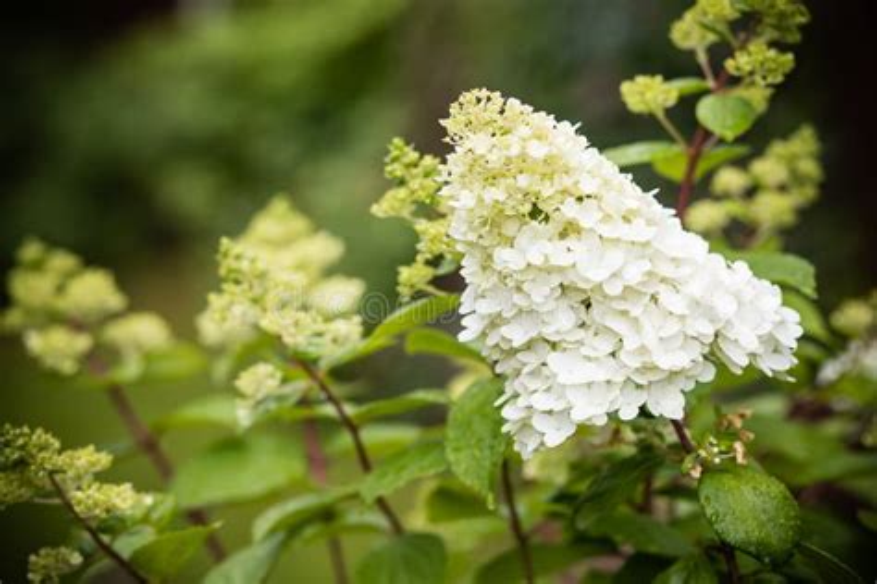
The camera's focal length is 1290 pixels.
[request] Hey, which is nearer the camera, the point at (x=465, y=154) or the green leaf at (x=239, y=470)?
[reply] That's the point at (x=465, y=154).
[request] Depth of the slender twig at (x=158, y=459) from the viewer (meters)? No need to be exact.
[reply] 0.95 meters from the camera.
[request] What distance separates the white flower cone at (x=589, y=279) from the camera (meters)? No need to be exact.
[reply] The camera is 0.63 meters from the white flower cone at (x=589, y=279).
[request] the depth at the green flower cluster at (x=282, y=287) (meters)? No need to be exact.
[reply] Close to 0.75 meters.
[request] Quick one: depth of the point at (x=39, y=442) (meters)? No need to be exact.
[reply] Its depth is about 0.68 meters.
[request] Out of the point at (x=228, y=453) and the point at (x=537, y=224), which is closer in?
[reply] The point at (x=537, y=224), I think.
